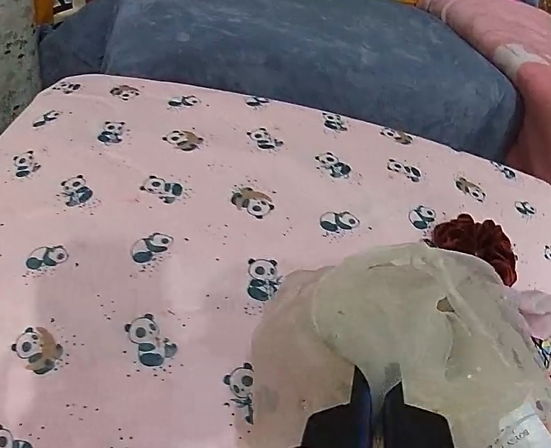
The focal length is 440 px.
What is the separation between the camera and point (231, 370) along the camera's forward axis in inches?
9.92

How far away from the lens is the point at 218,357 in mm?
256

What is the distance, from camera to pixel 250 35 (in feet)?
1.90

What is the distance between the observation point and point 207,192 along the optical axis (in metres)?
0.36

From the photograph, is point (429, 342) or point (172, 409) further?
point (172, 409)

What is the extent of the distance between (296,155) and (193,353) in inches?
8.49

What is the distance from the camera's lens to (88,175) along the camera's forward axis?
0.35 metres

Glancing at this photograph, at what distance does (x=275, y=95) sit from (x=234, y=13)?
0.18 meters

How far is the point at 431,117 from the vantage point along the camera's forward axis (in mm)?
686

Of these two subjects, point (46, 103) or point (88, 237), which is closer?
point (88, 237)

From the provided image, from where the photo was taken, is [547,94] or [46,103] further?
[547,94]

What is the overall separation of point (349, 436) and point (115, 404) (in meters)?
0.19

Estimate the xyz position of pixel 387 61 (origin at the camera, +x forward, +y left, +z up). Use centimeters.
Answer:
(65.1, -16.9, 26.4)

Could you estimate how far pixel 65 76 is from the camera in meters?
0.77

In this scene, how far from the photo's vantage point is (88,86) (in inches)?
17.73

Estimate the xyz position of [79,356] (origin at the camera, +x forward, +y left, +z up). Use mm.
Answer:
(243, 125, -76)

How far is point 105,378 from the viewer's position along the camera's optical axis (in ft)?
0.77

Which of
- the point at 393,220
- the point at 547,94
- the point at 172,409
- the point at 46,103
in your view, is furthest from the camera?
the point at 547,94

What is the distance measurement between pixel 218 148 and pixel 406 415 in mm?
335

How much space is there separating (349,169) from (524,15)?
888 mm

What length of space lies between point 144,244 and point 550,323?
0.32m

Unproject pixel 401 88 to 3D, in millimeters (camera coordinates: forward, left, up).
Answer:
(648, -190, 218)

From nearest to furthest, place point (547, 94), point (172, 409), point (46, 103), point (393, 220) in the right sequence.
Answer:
point (172, 409) → point (393, 220) → point (46, 103) → point (547, 94)
